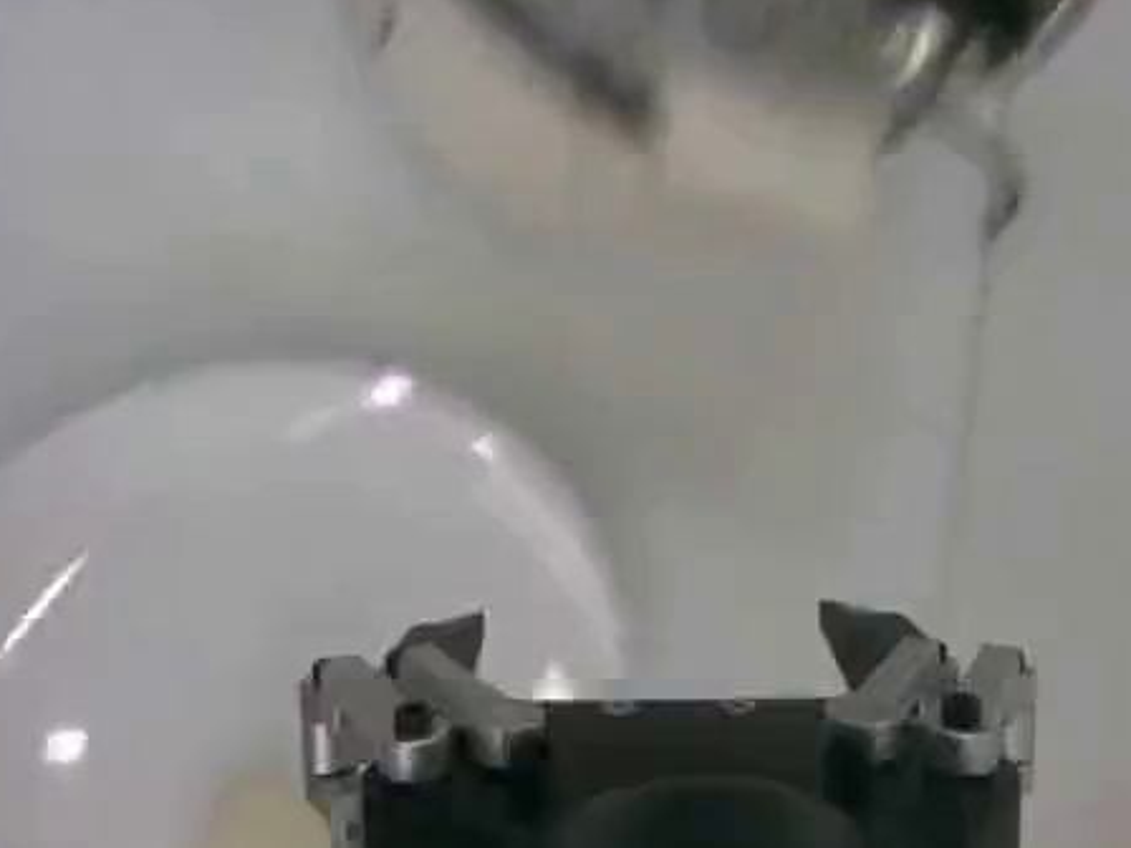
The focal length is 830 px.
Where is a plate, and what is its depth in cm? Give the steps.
Pixel: (188, 609)
Edges: (80, 417), (249, 767)
Apparent span = sqrt((249 - 80)^2 + (767 - 417)^2) = 389 px
Real span ≈ 16.4 cm
Depth = focal length * real span / apparent span = 830 * 16.4 / 389 = 35.0 cm
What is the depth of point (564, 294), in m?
0.439
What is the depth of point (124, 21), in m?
0.365
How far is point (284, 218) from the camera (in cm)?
38.6
